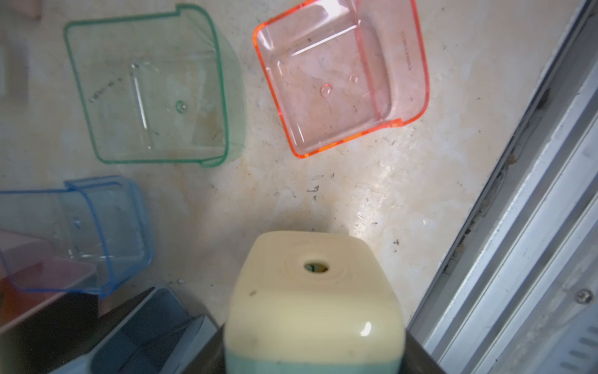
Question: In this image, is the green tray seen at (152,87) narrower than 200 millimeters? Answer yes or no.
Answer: yes

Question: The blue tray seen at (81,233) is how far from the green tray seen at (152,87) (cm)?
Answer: ~9.0 centimeters

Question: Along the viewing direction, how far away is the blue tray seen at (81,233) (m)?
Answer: Around 0.122 meters.

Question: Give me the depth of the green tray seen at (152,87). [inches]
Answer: Its depth is about 4.2 inches.

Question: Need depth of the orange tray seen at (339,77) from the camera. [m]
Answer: About 0.106 meters.

